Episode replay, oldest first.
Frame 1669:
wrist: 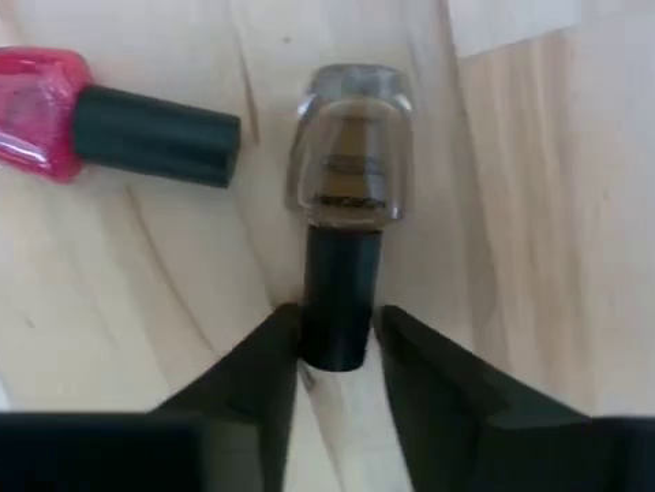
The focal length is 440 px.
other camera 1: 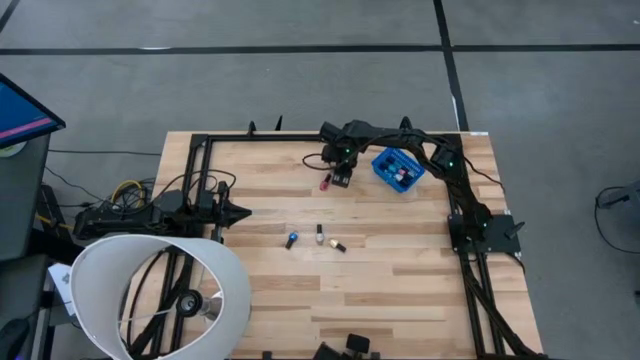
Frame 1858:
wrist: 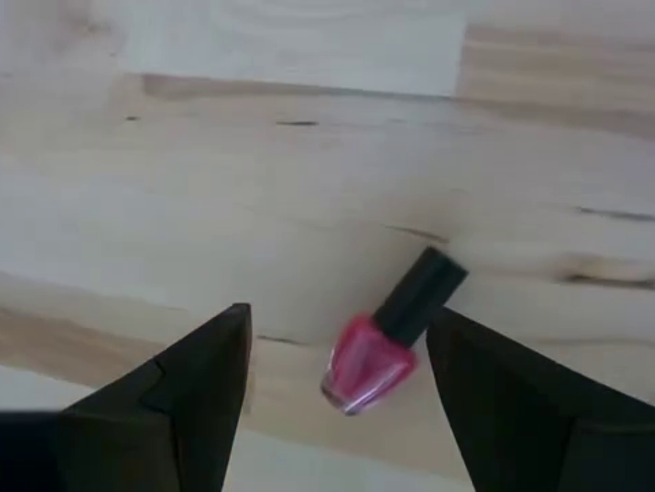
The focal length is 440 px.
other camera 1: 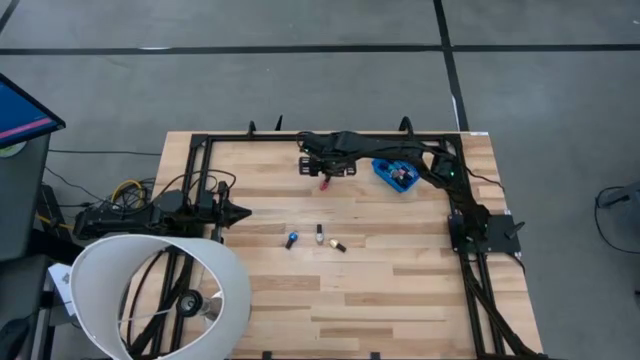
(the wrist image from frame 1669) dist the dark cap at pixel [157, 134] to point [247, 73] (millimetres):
27
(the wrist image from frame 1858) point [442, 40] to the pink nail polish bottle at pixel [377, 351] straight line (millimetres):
108
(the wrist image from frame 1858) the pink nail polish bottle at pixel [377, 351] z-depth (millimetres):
151
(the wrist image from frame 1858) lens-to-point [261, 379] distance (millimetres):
179
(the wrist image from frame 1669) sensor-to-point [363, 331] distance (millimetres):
100
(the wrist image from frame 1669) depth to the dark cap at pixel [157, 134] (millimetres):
86
